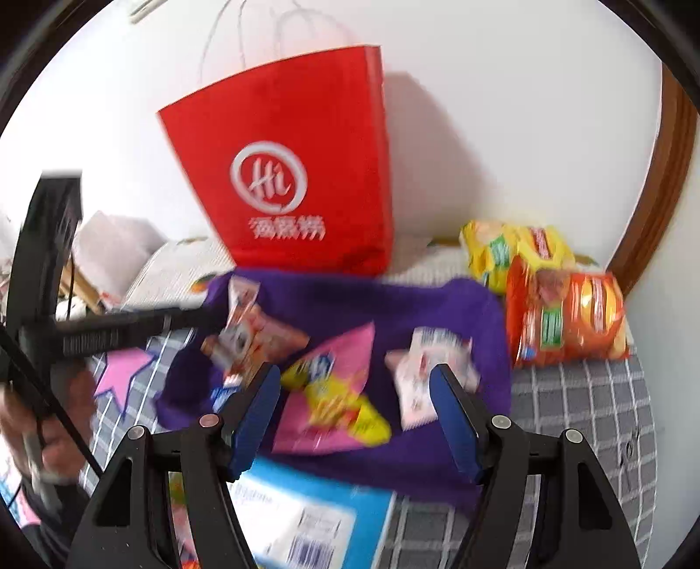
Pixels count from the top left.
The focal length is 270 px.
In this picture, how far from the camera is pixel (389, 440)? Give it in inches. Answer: about 8.6 inches
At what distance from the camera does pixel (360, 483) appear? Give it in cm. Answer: about 16.3 centimetres
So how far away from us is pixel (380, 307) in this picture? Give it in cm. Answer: about 30.1 centimetres
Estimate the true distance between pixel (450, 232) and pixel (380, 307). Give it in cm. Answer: about 19.3 centimetres
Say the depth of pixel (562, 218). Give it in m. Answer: about 0.332 metres
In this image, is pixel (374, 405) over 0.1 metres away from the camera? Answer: yes
